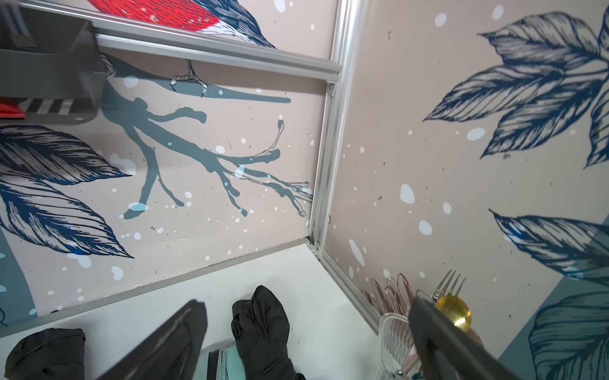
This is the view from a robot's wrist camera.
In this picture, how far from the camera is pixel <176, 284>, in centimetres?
43.8

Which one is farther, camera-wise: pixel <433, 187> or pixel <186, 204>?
pixel <186, 204>

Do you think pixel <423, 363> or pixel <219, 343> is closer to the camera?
pixel <423, 363>

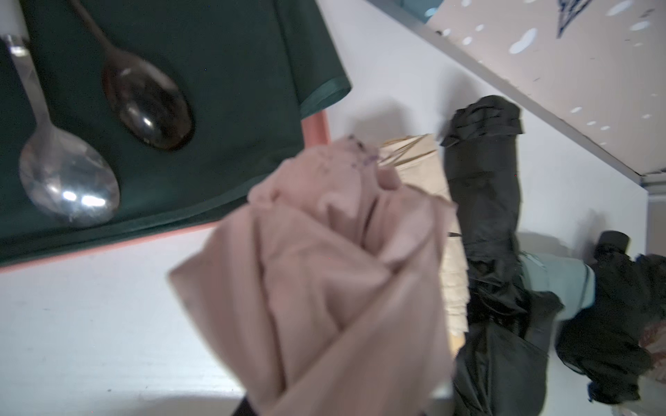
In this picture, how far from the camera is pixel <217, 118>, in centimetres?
15.1

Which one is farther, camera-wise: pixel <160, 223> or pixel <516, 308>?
pixel <516, 308>

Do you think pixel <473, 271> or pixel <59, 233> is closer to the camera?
pixel <59, 233>

